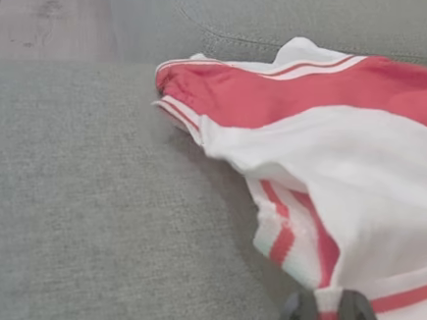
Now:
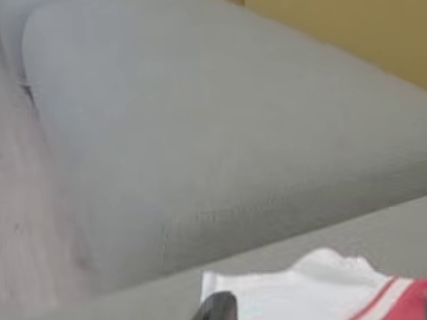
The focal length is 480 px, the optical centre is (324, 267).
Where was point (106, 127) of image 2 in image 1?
out of view
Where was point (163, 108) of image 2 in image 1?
out of view
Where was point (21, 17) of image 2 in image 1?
out of view
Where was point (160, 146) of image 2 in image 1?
out of view
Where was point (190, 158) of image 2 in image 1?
out of view
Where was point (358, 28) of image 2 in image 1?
out of view
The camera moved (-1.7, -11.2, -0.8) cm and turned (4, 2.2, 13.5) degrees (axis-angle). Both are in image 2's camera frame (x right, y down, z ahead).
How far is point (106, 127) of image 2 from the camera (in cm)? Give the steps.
Match in image 1: out of view, so can't triangulate
Depth by eye ≈ 61.9 cm
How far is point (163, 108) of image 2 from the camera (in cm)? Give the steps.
Match in image 1: out of view, so can't triangulate
Depth by eye ≈ 62.7 cm
